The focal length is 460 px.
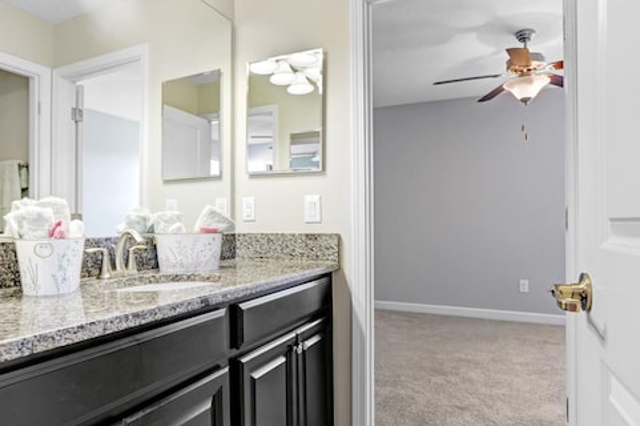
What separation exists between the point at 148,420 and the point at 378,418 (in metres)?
1.71

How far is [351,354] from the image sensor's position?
6.49 ft

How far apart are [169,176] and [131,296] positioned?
2.94 feet

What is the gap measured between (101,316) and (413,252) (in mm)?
4588

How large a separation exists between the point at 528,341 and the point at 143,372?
381cm

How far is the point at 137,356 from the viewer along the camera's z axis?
93 cm

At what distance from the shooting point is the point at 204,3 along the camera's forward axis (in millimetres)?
2063

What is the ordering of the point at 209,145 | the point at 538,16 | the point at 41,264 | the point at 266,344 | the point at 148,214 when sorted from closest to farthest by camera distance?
the point at 41,264 → the point at 266,344 → the point at 148,214 → the point at 209,145 → the point at 538,16

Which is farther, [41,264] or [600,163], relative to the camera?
[41,264]

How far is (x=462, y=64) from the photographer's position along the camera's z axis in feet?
13.1

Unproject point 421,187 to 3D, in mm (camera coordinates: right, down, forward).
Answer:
(1116, -287, 5164)

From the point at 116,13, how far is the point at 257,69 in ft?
2.33

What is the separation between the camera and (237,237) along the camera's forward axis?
2210mm

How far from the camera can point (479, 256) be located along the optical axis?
490 cm

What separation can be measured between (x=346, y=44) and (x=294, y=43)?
0.85 feet

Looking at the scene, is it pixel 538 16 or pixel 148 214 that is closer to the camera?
pixel 148 214

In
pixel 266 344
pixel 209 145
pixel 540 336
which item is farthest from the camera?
pixel 540 336

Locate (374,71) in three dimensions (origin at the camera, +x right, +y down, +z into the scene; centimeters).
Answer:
(47, -125, 409)

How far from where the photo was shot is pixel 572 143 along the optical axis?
1.69 meters

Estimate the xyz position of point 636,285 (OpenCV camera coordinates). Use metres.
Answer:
(0.39, 0.09, 0.58)

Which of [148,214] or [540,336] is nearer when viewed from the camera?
[148,214]

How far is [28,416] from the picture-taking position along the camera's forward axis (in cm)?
71

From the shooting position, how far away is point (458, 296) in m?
4.98
